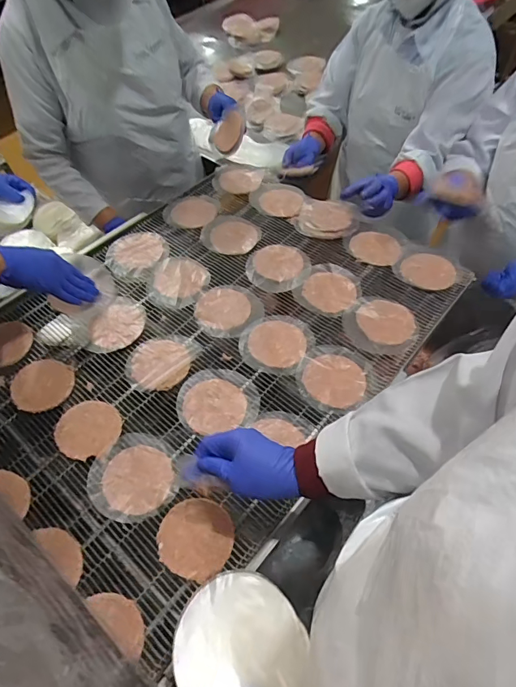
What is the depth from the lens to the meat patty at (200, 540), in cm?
53.8
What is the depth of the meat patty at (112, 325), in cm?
73.3
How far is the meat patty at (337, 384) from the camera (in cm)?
65.9
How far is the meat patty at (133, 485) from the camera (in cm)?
57.9
